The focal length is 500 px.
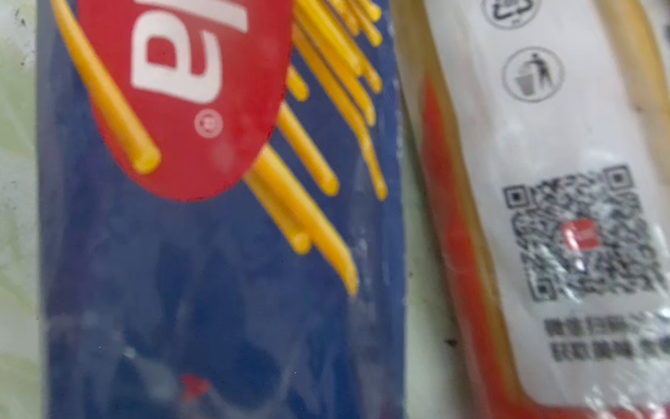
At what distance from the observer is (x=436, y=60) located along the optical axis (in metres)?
0.121

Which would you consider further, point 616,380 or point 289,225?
point 616,380

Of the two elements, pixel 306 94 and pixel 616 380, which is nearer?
pixel 306 94

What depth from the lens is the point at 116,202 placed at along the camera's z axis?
0.194ft

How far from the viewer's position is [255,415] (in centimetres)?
6.0

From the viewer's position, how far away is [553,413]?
0.381ft

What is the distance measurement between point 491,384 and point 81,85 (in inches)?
4.05

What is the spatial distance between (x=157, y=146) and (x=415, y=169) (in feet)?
0.303

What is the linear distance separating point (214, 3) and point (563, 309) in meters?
0.088

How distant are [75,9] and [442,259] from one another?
0.358ft

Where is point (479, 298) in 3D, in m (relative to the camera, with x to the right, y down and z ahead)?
(0.030, 0.017, 0.123)

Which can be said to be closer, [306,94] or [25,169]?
[306,94]

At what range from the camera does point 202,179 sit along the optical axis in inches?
2.45

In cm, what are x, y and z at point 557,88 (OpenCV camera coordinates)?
(4.5, -2.4, 11.4)

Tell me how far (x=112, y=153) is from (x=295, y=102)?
2.6 centimetres

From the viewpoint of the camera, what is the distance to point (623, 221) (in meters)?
0.113

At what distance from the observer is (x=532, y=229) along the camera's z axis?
0.115 m

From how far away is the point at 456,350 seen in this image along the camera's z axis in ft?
0.472

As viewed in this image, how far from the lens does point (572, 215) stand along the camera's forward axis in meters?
0.114

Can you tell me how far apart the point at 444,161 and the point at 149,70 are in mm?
80

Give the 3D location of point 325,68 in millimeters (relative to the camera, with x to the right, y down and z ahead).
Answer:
(-2, -20, 74)
